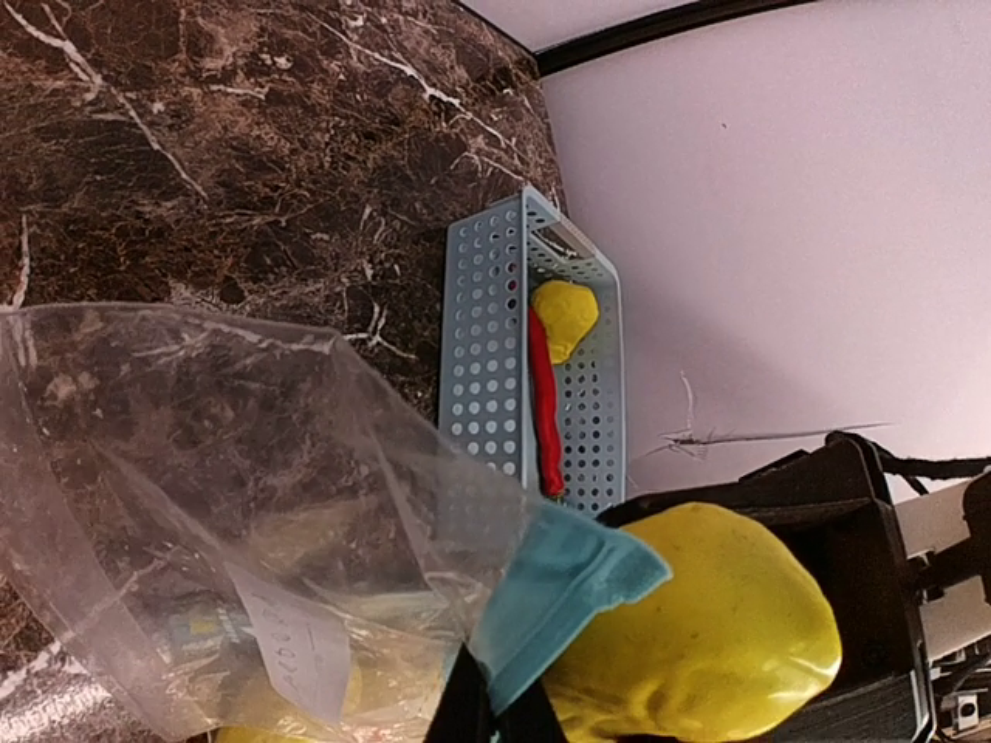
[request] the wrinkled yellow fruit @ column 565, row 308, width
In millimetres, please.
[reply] 57 mm
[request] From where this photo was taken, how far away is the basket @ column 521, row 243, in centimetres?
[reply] 39.1 cm
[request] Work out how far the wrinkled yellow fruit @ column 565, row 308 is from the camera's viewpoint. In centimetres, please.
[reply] 51.4 cm
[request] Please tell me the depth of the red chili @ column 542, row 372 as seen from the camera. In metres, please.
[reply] 0.528 m
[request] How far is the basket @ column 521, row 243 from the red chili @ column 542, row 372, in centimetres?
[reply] 17.0 cm
